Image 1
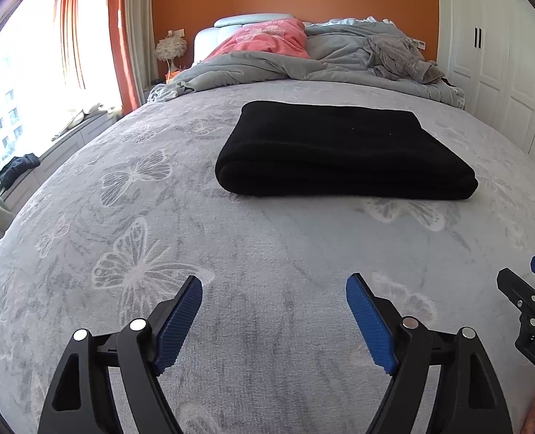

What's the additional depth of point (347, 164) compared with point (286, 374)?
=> 91 millimetres
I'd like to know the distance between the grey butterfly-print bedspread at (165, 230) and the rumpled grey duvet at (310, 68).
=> 1025 millimetres
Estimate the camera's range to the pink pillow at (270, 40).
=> 894 millimetres
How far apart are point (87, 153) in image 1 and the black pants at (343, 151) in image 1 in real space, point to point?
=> 538 millimetres
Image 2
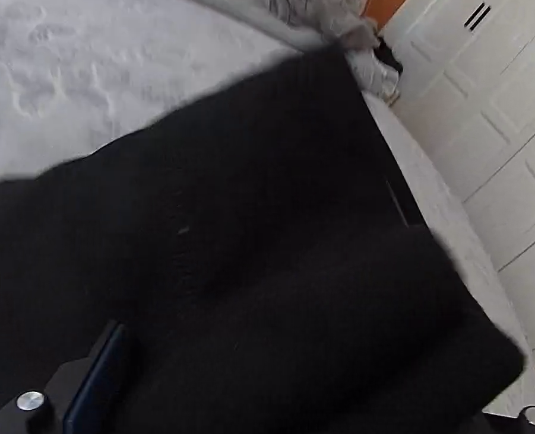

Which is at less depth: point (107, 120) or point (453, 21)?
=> point (107, 120)
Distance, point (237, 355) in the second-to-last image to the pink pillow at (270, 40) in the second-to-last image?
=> 1259 millimetres
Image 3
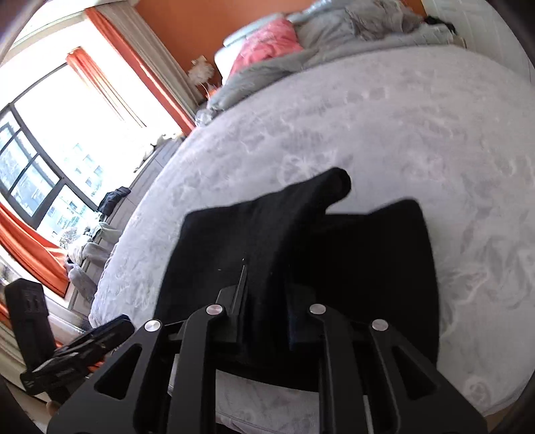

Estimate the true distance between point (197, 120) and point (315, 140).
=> 980 millimetres
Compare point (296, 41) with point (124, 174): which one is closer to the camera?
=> point (296, 41)
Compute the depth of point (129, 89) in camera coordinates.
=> 1565 millimetres
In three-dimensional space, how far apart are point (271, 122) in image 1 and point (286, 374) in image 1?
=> 243 millimetres
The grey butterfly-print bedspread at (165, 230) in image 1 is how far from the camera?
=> 190 millimetres
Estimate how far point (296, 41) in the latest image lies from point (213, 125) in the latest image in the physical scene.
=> 806 millimetres
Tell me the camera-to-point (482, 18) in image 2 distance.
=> 1716 millimetres
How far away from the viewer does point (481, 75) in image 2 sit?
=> 1715 millimetres
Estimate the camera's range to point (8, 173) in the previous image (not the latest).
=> 269 millimetres
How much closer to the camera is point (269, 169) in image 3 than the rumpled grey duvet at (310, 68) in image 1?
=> 475 millimetres
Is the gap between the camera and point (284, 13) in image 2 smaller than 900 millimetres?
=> no
